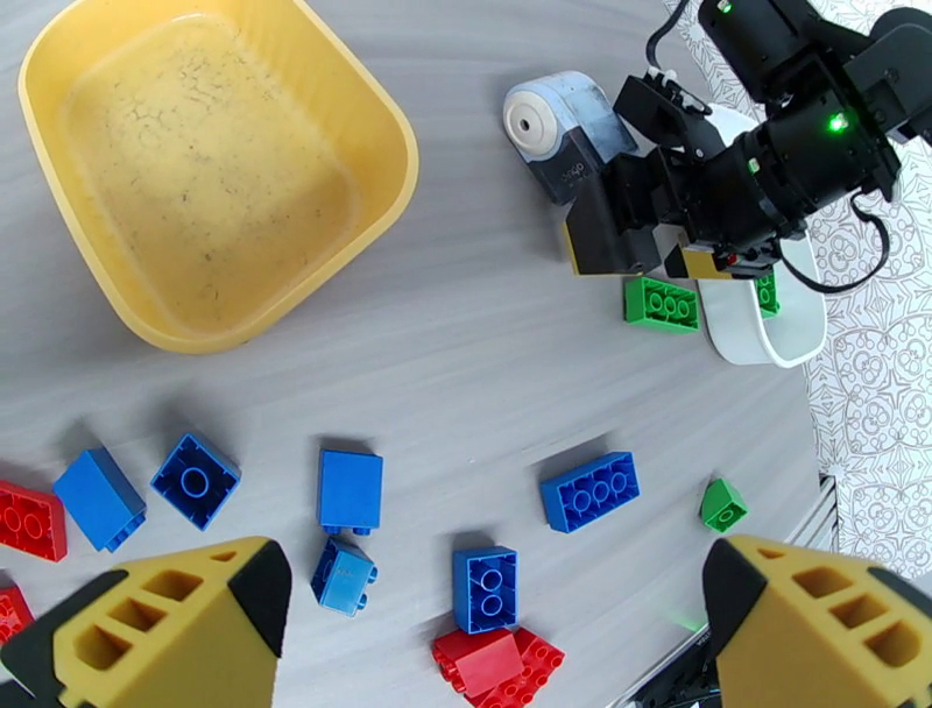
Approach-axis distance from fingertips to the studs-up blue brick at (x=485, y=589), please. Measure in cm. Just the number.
10.0

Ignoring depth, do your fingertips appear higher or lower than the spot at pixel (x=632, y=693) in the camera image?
higher

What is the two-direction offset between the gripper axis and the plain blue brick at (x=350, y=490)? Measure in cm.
left: 6.7 and down: 8.7

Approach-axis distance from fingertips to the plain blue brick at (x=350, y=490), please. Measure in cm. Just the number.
11.3

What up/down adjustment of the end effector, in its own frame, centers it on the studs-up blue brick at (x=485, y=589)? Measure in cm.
down: 15.3

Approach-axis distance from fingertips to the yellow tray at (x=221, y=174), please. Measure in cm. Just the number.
19.3

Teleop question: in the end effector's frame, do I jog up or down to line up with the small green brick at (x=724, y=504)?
down

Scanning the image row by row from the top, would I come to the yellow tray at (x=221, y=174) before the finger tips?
yes

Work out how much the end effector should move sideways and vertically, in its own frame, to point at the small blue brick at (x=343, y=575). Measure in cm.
left: 6.8 and down: 10.7

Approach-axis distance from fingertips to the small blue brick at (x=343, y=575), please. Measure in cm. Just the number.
7.4

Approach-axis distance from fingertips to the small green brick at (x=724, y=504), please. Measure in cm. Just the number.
18.8

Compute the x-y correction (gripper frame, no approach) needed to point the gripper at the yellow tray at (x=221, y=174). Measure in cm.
left: 14.7 and up: 6.1

